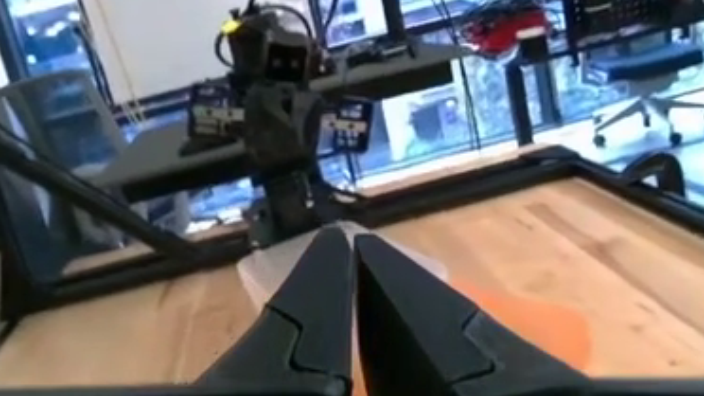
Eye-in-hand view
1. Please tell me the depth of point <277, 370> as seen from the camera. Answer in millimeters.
approx. 61 mm
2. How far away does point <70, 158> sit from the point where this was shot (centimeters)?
approx. 213.4 cm
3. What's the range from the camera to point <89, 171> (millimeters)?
approx. 2096 mm
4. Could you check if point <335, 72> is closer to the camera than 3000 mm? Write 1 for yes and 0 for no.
1
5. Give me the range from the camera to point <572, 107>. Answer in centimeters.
approx. 383.8 cm
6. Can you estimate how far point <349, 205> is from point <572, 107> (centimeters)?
approx. 336.0 cm
